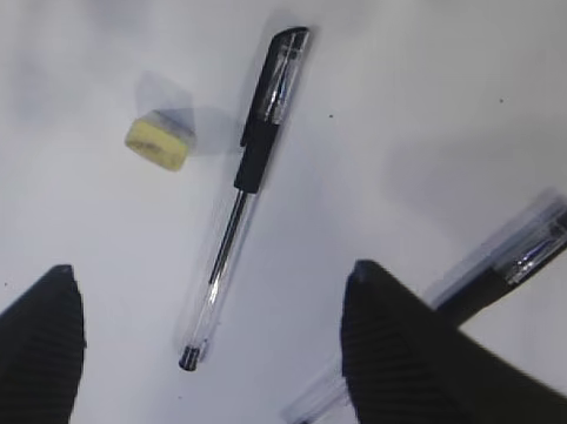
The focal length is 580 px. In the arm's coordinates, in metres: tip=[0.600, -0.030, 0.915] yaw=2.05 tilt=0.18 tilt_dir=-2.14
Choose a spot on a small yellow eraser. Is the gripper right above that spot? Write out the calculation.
Small yellow eraser: pixel (158, 139)
Going straight down, the gripper lands at: (229, 141)
Gap right in the image ≈ -0.024 m
Gap up in the image ≈ 0.007 m
Image right, in the arm's axes = (cos(yaw), sin(yaw)) = (cos(2.05), sin(2.05)) = (-0.461, 0.887)
Image up, in the arm's axes = (-sin(yaw), cos(yaw)) = (-0.887, -0.461)
Move = gap right · image right + gap up · image up = -0.024 · (-0.461, 0.887) + 0.007 · (-0.887, -0.461) = (0.005, -0.025) m
Goal = tip + move = (0.600, -0.030) + (0.005, -0.025) = (0.605, -0.055) m
Distance to move = √(0.005² + (-0.025)²) = 0.025 m
Lined up (within 0.02 m)? 0.025 ≥ 0.02, so no
